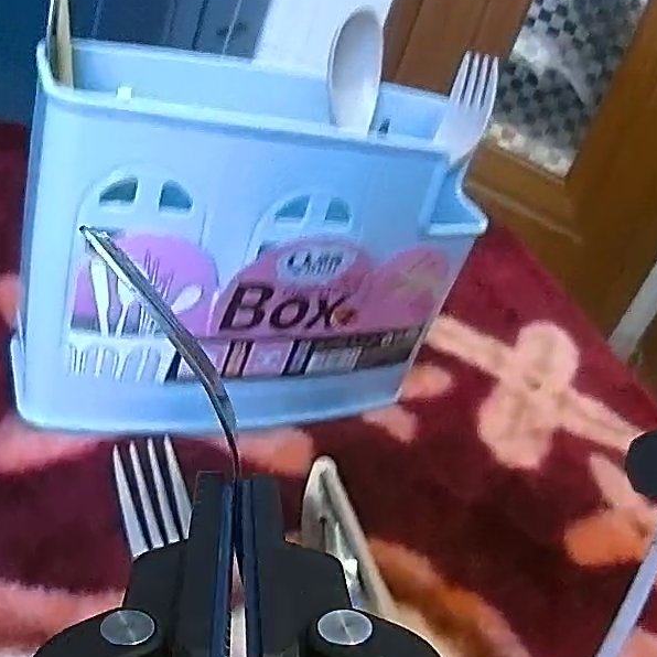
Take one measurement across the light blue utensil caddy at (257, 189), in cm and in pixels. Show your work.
Physical size ≈ 14.3 cm
Opposite edges: (237, 412), (268, 68)
Apparent size = √((268 - 237)² + (412 - 68)²) = 345 px
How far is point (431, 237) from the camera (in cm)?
26.8
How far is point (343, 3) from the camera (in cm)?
151.2
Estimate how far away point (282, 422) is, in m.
0.299
